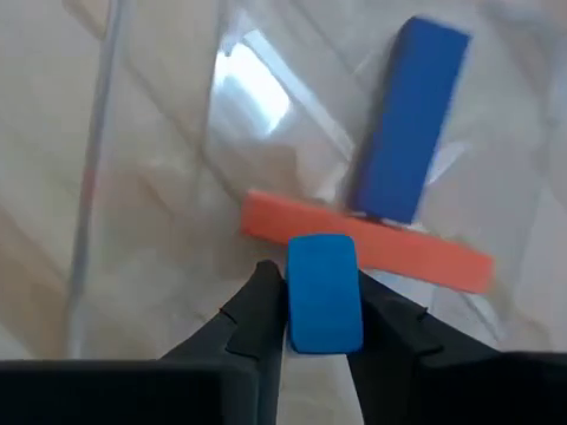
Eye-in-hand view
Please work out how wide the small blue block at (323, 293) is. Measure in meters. Something like 0.015 meters.
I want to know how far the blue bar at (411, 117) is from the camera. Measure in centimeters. The depth is 14.3 centimeters.
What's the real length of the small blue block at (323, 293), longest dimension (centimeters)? Probably 2.5 centimeters.
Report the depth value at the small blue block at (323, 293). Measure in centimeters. About 8.1 centimeters.
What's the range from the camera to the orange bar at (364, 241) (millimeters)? I'd estimate 133 millimeters.
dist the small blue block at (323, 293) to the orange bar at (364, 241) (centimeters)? Around 5.6 centimeters.
